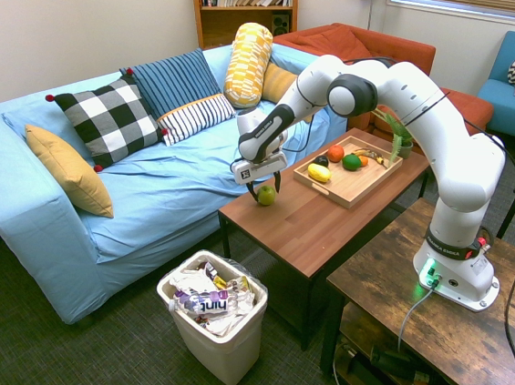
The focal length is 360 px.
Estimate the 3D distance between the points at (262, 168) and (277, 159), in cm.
6.3
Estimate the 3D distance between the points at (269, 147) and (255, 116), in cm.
13.1
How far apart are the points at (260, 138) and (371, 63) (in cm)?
38.2
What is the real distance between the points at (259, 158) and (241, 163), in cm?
17.4
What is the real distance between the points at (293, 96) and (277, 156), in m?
0.357
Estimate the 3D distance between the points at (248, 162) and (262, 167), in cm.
5.9
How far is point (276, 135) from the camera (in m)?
1.042
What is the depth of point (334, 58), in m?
0.919
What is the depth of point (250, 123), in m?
1.191
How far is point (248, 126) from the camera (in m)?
1.196
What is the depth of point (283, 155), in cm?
131.0
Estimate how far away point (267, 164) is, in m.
1.308
